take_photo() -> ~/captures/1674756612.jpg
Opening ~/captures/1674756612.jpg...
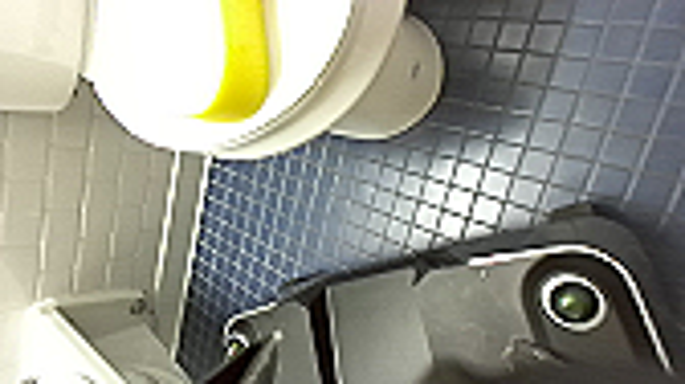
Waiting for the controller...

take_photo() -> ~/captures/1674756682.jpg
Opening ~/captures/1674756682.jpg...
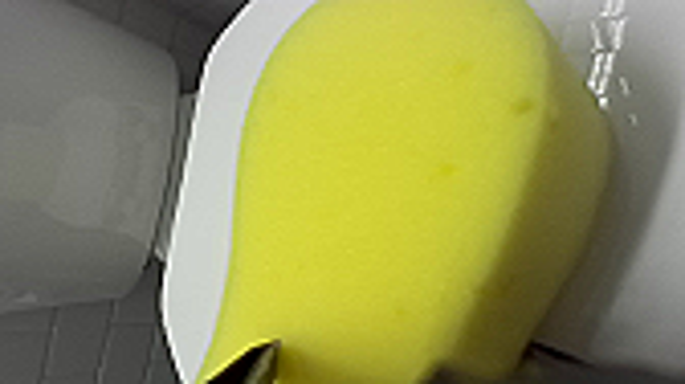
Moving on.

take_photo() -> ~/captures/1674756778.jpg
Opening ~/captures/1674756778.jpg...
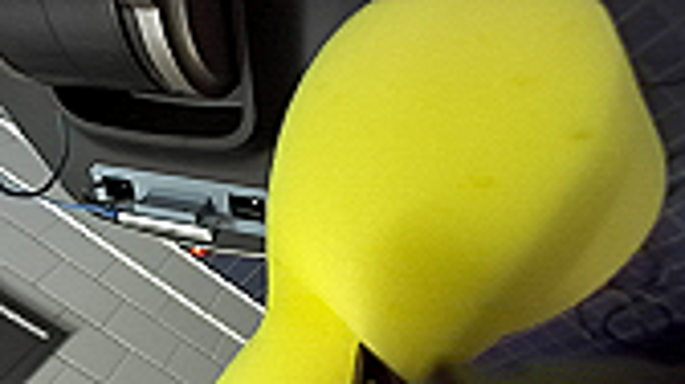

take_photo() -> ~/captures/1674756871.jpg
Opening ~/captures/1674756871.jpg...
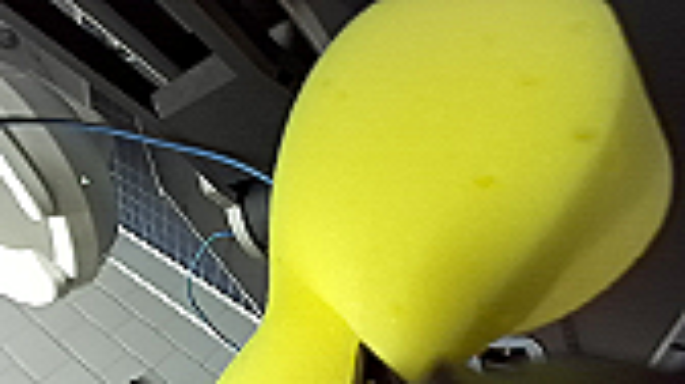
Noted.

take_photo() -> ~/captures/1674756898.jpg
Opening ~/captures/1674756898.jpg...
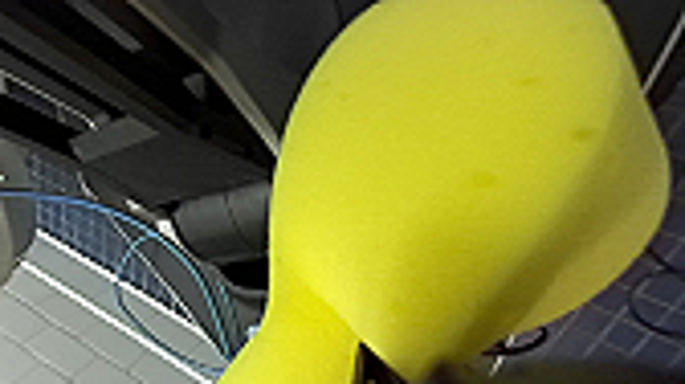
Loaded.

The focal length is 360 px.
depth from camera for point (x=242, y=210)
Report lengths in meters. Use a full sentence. The z-distance from the camera to point (x=242, y=210) is 0.279 m.
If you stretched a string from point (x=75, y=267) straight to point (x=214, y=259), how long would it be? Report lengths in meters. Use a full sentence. distance from point (x=75, y=267) to point (x=214, y=259) is roughly 0.946 m
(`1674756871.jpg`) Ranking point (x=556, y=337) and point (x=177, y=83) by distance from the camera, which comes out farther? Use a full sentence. Comparing point (x=556, y=337) with point (x=177, y=83), the object at greater depth is point (x=556, y=337).
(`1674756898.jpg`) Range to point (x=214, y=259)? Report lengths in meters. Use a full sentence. In camera coordinates, point (x=214, y=259) has a depth of 0.325 m.
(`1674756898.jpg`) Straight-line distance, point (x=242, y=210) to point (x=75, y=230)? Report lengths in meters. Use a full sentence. distance from point (x=242, y=210) to point (x=75, y=230) is roughly 1.019 m
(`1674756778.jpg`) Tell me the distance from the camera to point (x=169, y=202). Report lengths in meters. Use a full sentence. The scene depth at point (x=169, y=202) is 0.366 m.
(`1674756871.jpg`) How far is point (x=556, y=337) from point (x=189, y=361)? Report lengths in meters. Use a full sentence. Point (x=189, y=361) lies at a distance from point (x=556, y=337) of about 0.836 m.
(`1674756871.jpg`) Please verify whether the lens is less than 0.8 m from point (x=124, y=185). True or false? False.
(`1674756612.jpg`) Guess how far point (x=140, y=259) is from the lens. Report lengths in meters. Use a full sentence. The distance between the camera and point (x=140, y=259) comes out to 1.059 m.
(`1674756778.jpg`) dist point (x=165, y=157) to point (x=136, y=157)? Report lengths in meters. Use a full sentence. The distance from point (x=165, y=157) to point (x=136, y=157) is 0.035 m.
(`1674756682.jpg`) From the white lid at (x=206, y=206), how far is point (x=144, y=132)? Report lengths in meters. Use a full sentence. Measured point to point, the white lid at (x=206, y=206) and point (x=144, y=132) are 0.175 m apart.
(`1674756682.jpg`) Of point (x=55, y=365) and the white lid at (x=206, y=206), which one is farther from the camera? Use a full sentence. Depth comparison of the white lid at (x=206, y=206) and point (x=55, y=365): the farther is point (x=55, y=365).
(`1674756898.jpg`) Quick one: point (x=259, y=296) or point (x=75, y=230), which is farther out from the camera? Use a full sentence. Depth comparison of point (x=75, y=230) and point (x=259, y=296): the farther is point (x=75, y=230).
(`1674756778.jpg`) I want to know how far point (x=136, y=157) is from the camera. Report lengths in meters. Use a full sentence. In camera coordinates, point (x=136, y=157) has a depth of 0.367 m.
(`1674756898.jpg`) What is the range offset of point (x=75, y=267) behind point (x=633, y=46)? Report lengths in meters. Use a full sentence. The extra depth of point (x=75, y=267) over point (x=633, y=46) is 0.777 m.
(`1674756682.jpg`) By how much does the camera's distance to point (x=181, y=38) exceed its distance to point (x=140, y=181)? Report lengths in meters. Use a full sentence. Subtracting the depth of point (x=140, y=181) from that of point (x=181, y=38) gives 0.151 m.
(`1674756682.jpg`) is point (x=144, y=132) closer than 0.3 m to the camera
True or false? False.
